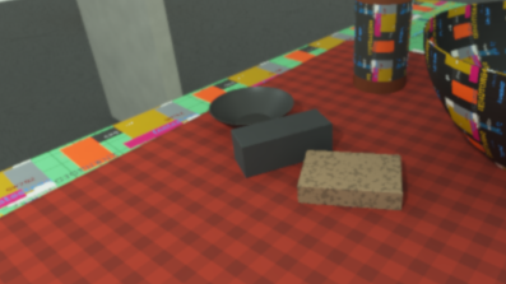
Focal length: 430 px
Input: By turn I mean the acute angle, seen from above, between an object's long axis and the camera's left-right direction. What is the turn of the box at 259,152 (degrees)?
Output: 19 degrees
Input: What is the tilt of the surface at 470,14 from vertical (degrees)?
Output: 6 degrees
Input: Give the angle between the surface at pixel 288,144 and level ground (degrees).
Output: 90 degrees
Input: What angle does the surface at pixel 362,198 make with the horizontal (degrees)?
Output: 90 degrees
